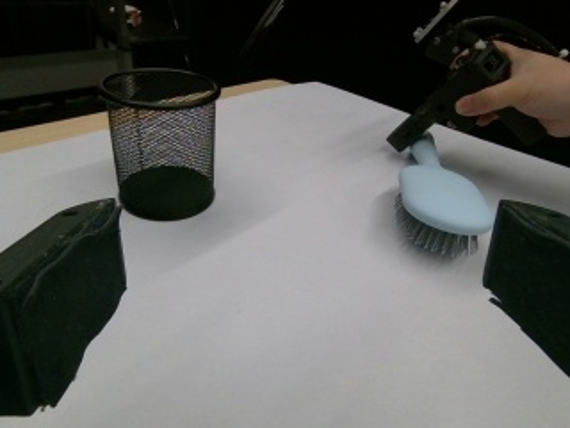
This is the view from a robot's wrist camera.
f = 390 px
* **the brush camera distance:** 324 millimeters.
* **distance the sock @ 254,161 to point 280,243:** Not in frame.
